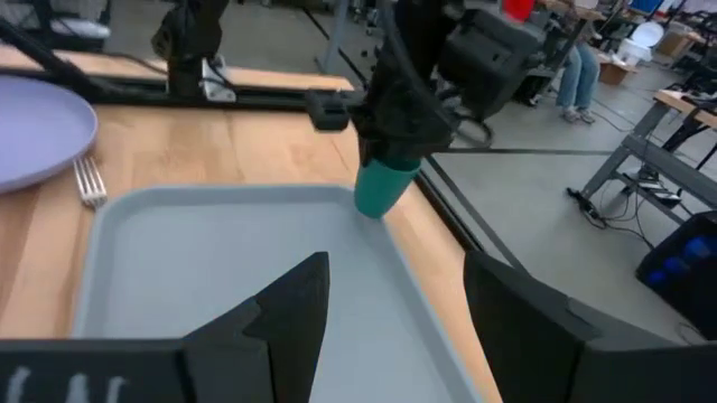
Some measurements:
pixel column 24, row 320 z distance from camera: 12.8 inches
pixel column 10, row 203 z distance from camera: 16.1 inches
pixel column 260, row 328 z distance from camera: 2.4 inches
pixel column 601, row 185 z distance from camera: 98.5 inches
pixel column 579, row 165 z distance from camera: 117.6 inches
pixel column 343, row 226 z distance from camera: 20.6 inches
